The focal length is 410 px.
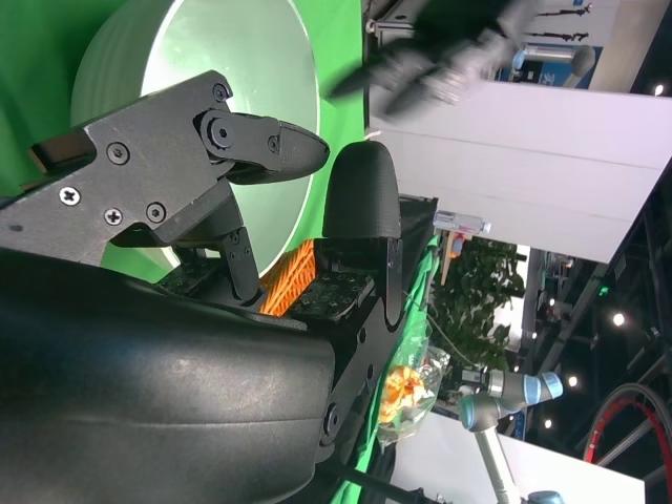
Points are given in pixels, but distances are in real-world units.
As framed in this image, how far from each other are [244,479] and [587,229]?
2782mm

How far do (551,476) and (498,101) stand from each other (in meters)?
1.740

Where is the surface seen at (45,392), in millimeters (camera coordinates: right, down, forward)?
(-42, 20, 57)

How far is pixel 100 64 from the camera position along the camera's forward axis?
21.1cm

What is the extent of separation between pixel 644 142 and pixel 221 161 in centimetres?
245.3

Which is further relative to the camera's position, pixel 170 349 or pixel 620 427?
pixel 620 427

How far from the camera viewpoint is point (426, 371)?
0.972 m

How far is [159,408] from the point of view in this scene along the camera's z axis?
0.212 feet

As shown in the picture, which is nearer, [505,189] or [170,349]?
[170,349]

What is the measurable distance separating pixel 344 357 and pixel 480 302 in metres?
4.336

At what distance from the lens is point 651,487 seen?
3735mm

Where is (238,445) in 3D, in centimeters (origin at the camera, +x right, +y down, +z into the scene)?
(-1.9, 3.7, 7.6)

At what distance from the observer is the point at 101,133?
8.2 centimetres

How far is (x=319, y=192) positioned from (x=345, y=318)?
1.666 feet

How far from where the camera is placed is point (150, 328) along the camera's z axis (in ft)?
0.219

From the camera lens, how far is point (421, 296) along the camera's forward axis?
1081 mm

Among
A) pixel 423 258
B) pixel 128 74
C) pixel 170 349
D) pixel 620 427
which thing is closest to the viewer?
pixel 170 349

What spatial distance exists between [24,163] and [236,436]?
0.225 meters

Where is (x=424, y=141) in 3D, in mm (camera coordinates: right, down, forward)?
(489, -648, 2404)

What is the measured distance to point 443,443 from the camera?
1634 millimetres

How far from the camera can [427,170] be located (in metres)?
2.539

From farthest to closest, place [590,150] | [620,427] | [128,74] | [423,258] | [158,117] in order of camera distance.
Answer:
1. [620,427]
2. [590,150]
3. [423,258]
4. [128,74]
5. [158,117]

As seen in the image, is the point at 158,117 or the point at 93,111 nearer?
the point at 158,117
